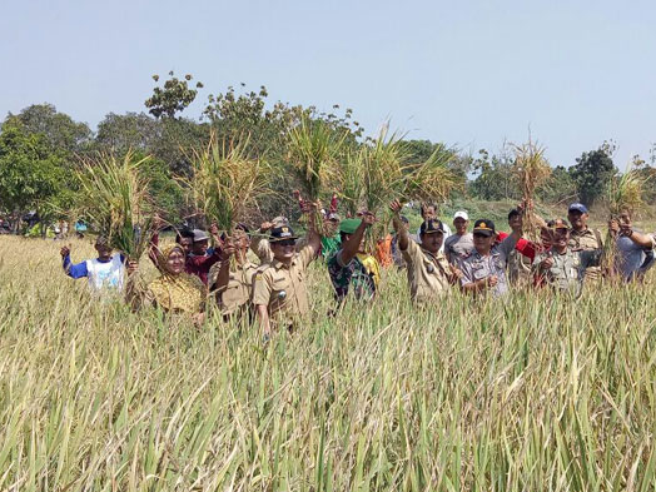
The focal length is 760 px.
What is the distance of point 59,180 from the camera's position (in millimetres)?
28630

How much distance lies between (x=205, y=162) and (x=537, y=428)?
339cm

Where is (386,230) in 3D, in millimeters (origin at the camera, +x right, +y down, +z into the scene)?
(448, -116, 5828)

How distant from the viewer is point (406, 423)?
2.81 metres

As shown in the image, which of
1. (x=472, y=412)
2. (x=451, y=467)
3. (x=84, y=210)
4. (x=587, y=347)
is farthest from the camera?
(x=84, y=210)

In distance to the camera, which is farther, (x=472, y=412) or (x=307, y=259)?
(x=307, y=259)

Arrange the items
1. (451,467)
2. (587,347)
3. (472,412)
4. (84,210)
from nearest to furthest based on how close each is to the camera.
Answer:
1. (451,467)
2. (472,412)
3. (587,347)
4. (84,210)

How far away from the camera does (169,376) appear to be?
137 inches

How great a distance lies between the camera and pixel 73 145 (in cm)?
5602

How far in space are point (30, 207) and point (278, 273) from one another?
84.3 ft

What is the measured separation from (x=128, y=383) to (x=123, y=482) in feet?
2.58

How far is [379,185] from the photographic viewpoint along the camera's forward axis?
5.31 metres

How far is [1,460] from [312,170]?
3.25 metres

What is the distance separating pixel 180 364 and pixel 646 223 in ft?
85.1

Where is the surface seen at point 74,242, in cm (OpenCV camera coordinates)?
(-702, -10, 2129)

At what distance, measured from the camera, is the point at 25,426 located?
9.16 feet

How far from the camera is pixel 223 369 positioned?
3.41 meters

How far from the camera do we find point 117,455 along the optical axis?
2.48 meters

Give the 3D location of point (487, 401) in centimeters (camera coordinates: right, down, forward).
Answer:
(63, 61, 298)

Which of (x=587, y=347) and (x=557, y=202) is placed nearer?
(x=587, y=347)

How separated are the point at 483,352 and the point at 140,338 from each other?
1944 mm

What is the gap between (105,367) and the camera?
3512mm

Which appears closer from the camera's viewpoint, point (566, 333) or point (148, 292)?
point (566, 333)
